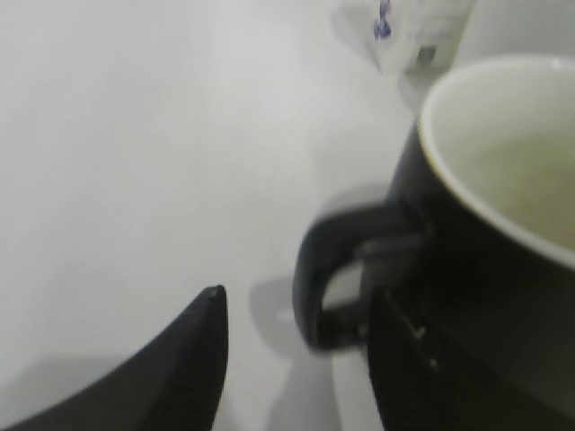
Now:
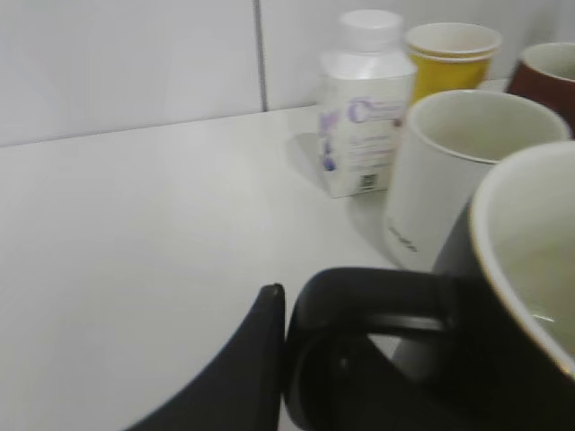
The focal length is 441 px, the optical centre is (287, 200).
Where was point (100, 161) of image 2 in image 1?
[127, 17]
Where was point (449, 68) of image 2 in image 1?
out of view
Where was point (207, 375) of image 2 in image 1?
on the gripper
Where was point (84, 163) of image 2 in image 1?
[110, 18]
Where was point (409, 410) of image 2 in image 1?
on the gripper
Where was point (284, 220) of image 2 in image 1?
[326, 91]
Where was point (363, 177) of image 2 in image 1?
[422, 48]
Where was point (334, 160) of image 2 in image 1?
[390, 23]
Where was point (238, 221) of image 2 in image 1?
[275, 87]
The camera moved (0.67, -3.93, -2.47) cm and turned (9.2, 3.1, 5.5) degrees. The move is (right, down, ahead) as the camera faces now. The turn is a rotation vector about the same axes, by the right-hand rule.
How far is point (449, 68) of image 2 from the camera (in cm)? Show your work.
In image 1: out of view, so can't triangulate
Estimated depth ~ 33.4 cm
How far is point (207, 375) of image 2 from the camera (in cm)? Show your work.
In image 1: it moves with the camera, so can't triangulate
Estimated depth ~ 7.6 cm
